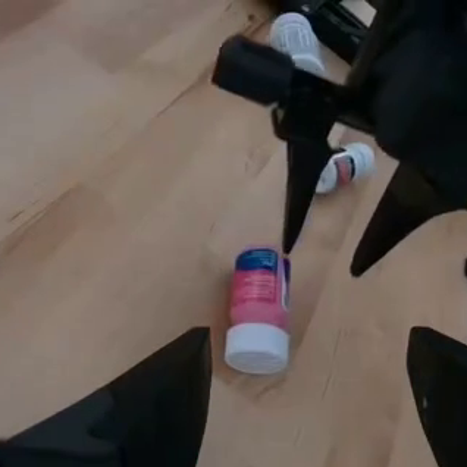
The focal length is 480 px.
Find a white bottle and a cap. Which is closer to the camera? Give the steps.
White bottle: at (351, 166), depth ≈ 41.9 cm
Cap: at (257, 339), depth ≈ 28.0 cm
Compare the depths: 28.0 < 41.9
Closer to the camera: cap
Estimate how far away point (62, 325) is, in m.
0.264
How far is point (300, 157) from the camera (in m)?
0.238
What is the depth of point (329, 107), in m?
0.230
